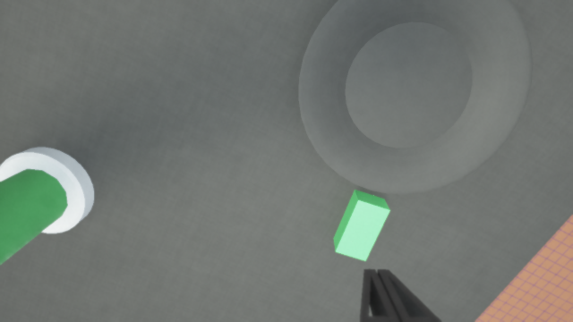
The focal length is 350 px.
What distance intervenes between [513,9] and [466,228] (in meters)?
0.21

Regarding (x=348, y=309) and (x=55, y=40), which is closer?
(x=55, y=40)

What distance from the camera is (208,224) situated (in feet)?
1.23

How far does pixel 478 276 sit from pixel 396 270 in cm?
9.0

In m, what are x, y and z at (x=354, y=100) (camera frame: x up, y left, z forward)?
(0.055, -0.062, 0.319)

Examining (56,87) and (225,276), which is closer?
(56,87)

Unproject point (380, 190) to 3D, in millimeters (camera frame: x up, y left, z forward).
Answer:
(-29, -89, 334)

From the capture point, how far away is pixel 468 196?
1.150 ft

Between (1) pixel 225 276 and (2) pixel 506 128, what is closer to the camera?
(2) pixel 506 128

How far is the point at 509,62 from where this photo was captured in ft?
0.96

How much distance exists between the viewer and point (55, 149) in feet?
1.16

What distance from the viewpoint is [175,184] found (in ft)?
1.19

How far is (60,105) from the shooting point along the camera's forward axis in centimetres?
33.8

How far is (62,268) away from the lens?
1.328ft

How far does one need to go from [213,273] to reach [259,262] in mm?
55

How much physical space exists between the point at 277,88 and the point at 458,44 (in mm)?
161

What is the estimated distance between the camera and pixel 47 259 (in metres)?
0.40
